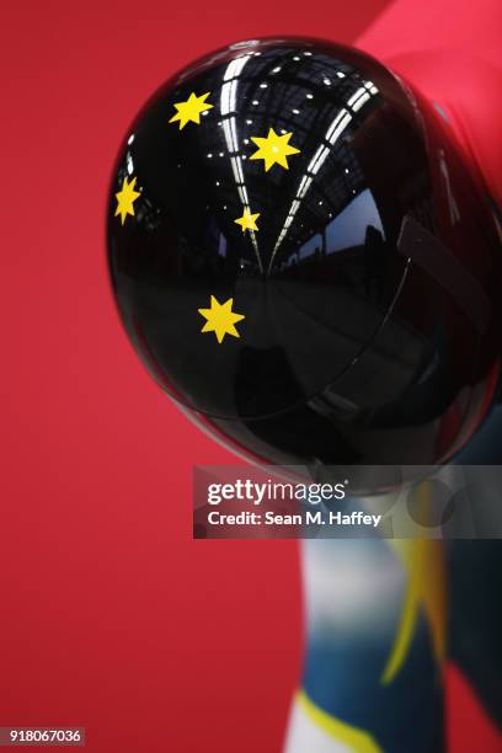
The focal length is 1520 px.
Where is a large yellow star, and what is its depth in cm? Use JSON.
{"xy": [273, 149], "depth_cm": 96.7}
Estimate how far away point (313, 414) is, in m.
1.021
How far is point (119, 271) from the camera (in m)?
1.018
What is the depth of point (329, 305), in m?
0.975
